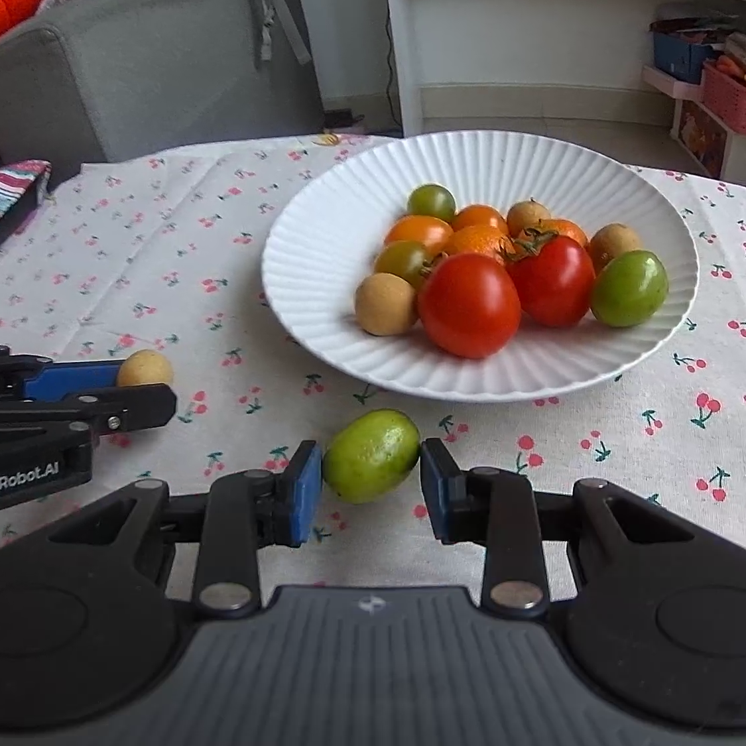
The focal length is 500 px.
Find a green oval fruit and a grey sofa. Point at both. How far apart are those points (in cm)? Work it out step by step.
Green oval fruit: at (370, 453), depth: about 13.6 cm
Grey sofa: at (142, 52), depth: about 46.6 cm
Offset across the image: about 45.7 cm
Depth offset = 46.6 - 13.6 = 33.0 cm
Total distance = sqrt(offset across the image^2 + depth offset^2) = sqrt(45.7^2 + 33.0^2) = 56.4 cm
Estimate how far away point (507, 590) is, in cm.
5.8
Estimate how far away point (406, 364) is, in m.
0.184
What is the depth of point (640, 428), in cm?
18.0
